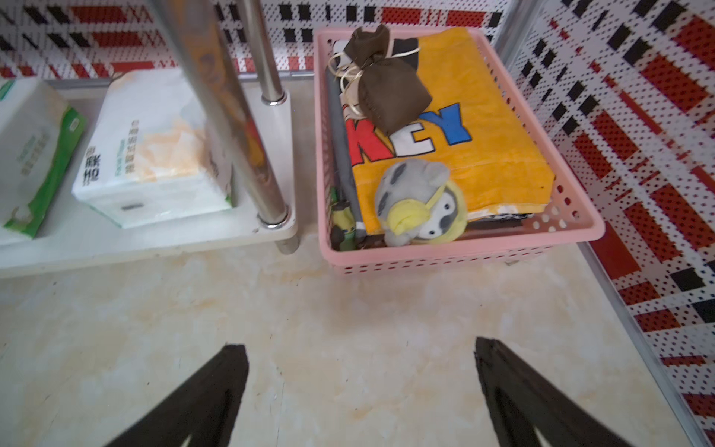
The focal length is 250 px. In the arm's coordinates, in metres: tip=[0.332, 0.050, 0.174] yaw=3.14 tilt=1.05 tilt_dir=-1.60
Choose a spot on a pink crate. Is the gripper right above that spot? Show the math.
Pink crate: at (569, 221)
Spot straight below the gripper: (353, 383)
Gap right in the image ≈ 0.217 m
Gap up in the image ≈ 0.131 m
Image right, in the arm's axes = (cos(yaw), sin(yaw)) = (cos(3.14), sin(3.14)) = (-1.000, 0.002)
Image up, in the arm's axes = (-sin(yaw), cos(yaw)) = (-0.002, -1.000)
Move = gap right × image right + gap up × image up = 0.217 × (-1.000, 0.002) + 0.131 × (-0.002, -1.000) = (-0.217, -0.131) m
Goal = tip + move = (0.332, 0.050) + (-0.217, -0.131) = (0.115, -0.081) m
Distance to move = √((-0.217)² + (-0.131)²) = 0.253 m
Lined up (within 0.02 m)? 0.253 ≥ 0.02, so no
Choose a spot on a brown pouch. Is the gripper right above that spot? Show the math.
Brown pouch: at (393, 95)
Spot straight below the gripper: (353, 383)
Gap right in the image ≈ 0.037 m
Gap up in the image ≈ 0.246 m
Image right, in the arm's axes = (cos(yaw), sin(yaw)) = (cos(3.14), sin(3.14)) = (-1.000, 0.002)
Image up, in the arm's axes = (-sin(yaw), cos(yaw)) = (-0.002, -1.000)
Move = gap right × image right + gap up × image up = 0.037 × (-1.000, 0.002) + 0.246 × (-0.002, -1.000) = (-0.037, -0.246) m
Goal = tip + move = (0.332, 0.050) + (-0.037, -0.246) = (0.295, -0.196) m
Distance to move = √((-0.037)² + (-0.246)²) = 0.249 m
Lined up (within 0.02 m)? 0.249 ≥ 0.02, so no
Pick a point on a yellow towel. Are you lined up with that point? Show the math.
Yellow towel: at (470, 134)
Spot straight below the gripper: (353, 383)
Gap right in the image ≈ 0.124 m
Gap up in the image ≈ 0.218 m
Image right, in the arm's axes = (cos(yaw), sin(yaw)) = (cos(3.14), sin(3.14)) = (-1.000, 0.002)
Image up, in the arm's axes = (-sin(yaw), cos(yaw)) = (-0.002, -1.000)
Move = gap right × image right + gap up × image up = 0.124 × (-1.000, 0.002) + 0.218 × (-0.002, -1.000) = (-0.124, -0.218) m
Goal = tip + move = (0.332, 0.050) + (-0.124, -0.218) = (0.208, -0.168) m
Distance to move = √((-0.124)² + (-0.218)²) = 0.251 m
Lined up (within 0.02 m)? 0.251 ≥ 0.02, so no
